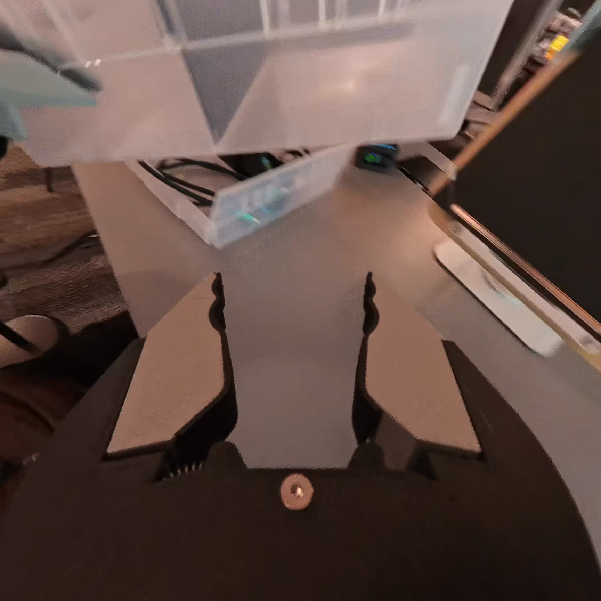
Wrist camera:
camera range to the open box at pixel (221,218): 13.4 in
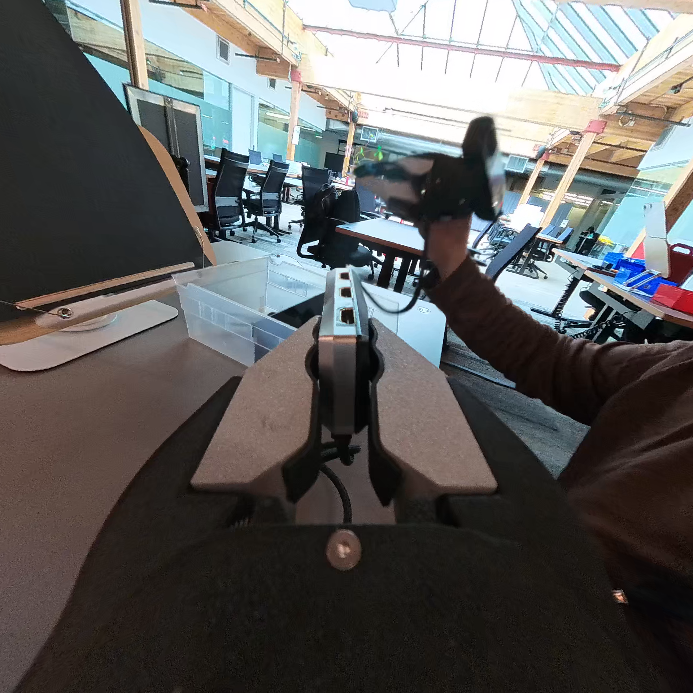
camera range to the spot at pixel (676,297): 66.3 in
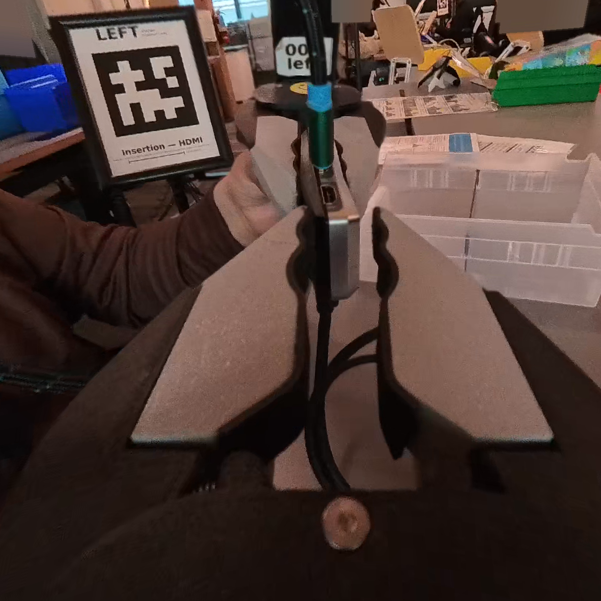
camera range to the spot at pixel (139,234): 19.0 in
